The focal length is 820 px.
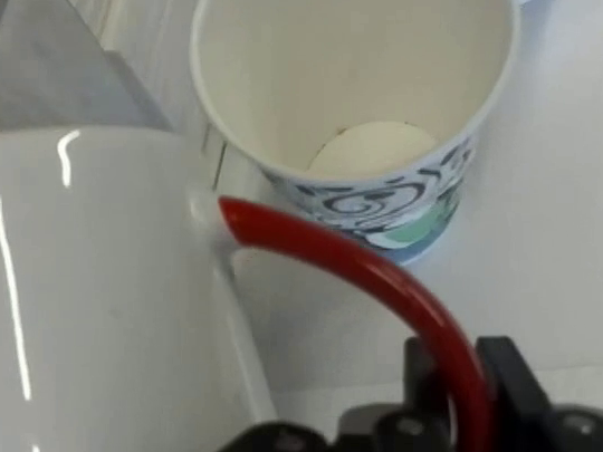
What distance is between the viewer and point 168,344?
13.8 cm

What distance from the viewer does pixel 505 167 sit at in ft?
1.071

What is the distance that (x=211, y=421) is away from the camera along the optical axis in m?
0.140

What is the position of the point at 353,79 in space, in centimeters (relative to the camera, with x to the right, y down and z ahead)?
(1.9, -5.4, 30.7)

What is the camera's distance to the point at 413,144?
1.091 ft

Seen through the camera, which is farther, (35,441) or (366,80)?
(366,80)

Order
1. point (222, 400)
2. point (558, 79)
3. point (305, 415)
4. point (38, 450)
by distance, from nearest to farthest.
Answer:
1. point (38, 450)
2. point (222, 400)
3. point (305, 415)
4. point (558, 79)

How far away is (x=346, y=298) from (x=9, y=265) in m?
0.204

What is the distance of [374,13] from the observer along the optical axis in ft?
0.884

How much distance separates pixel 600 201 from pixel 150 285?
226 mm

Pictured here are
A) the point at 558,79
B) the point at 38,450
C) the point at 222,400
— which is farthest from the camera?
the point at 558,79

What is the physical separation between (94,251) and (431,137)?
0.221 meters

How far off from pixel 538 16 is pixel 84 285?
27.4 centimetres

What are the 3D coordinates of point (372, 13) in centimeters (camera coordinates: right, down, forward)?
(2.3, -6.8, 27.0)

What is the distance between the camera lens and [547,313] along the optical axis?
302mm

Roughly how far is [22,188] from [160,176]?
0.024m

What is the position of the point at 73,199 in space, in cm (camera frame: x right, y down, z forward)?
(-3.6, -0.4, 13.2)

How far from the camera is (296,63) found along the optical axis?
0.281 meters

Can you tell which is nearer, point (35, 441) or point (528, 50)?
point (35, 441)

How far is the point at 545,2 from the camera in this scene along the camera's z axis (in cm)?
35.0

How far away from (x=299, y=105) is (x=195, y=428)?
184 mm

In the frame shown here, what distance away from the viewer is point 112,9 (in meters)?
0.264

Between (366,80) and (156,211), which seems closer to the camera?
(156,211)
